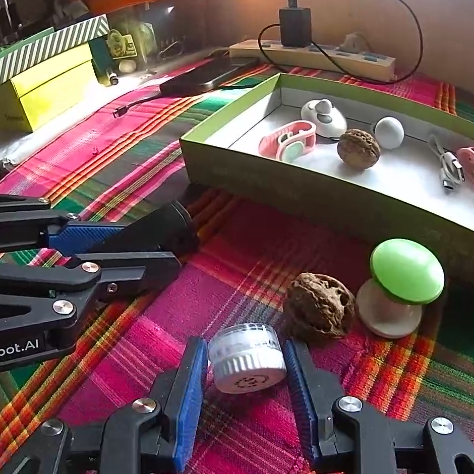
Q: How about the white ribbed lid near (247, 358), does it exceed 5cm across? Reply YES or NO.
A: NO
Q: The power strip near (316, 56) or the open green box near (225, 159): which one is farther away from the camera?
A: power strip
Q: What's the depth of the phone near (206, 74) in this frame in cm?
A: 34.1
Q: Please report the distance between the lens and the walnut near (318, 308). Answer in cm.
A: 11.2
